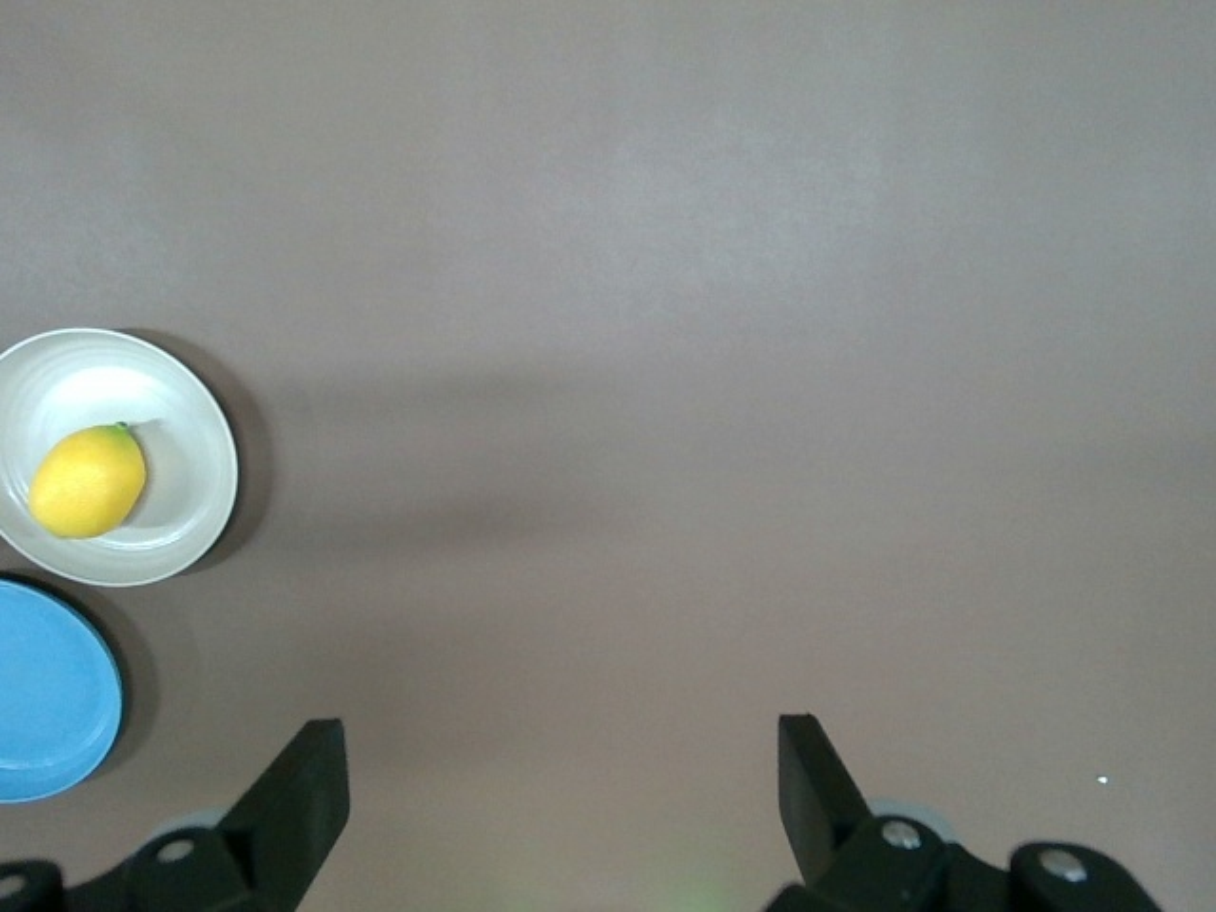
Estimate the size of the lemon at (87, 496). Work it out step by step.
True size ≈ 7.9 cm
Endpoints: (87, 428), (87, 536)
Size in pixels = 536 − 428 = 108 px
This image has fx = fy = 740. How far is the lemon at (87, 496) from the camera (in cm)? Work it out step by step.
Depth = focal length × true size ÷ size in pixels = 740 × 7.9 ÷ 108 = 54.1 cm
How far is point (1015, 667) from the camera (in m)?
0.635
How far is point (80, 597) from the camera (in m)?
0.594
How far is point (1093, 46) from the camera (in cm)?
52.2
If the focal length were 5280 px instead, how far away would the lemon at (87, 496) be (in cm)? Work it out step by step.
Depth = focal length × true size ÷ size in pixels = 5280 × 7.9 ÷ 108 = 386.2 cm
